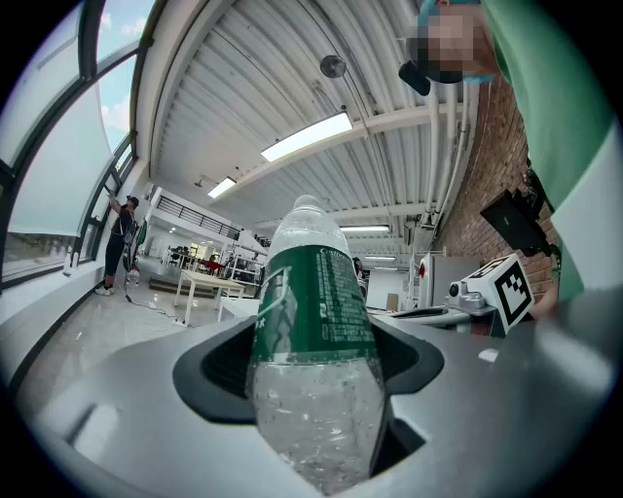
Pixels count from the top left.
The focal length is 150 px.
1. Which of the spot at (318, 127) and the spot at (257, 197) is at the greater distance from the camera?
The spot at (257, 197)
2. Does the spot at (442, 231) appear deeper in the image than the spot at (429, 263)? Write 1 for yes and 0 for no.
1
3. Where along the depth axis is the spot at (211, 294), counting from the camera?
12.5 feet
